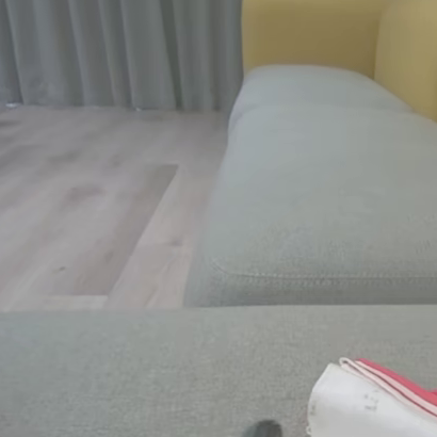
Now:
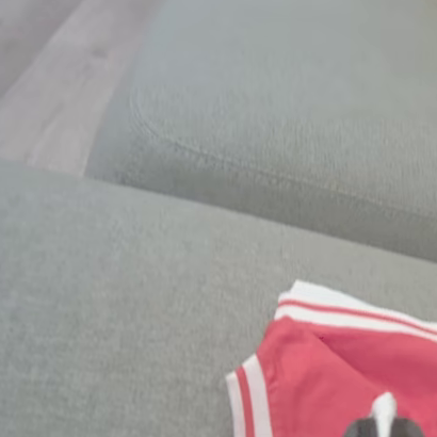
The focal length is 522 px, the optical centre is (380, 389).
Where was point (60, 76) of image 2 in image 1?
[149, 266]
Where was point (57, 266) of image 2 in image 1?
[176, 353]
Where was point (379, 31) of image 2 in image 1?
[381, 157]
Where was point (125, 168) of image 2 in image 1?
[209, 303]
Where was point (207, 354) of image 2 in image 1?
[281, 381]
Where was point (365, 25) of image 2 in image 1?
[368, 156]
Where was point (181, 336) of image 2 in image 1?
[262, 375]
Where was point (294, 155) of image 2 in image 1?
[329, 259]
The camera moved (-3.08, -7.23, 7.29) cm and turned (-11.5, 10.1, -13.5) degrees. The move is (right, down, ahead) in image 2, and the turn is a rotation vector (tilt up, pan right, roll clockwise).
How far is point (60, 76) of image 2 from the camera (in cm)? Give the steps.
Match in image 1: (149, 266)
Lens distortion: too large to triangulate
Depth by eye ≈ 103.8 cm
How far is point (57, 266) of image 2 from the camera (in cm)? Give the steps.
Match in image 1: (176, 353)
Lens distortion: too large to triangulate
Depth by eye ≈ 23.1 cm
